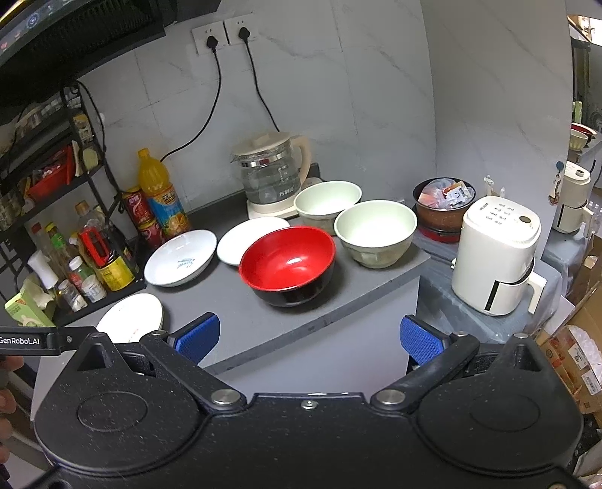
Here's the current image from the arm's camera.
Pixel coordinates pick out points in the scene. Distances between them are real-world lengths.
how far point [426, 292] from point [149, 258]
80.8 centimetres
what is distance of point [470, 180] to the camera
94.0 centimetres
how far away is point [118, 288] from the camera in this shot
57.7 centimetres
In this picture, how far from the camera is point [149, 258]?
68.8 centimetres
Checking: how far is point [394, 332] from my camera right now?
60.1 centimetres
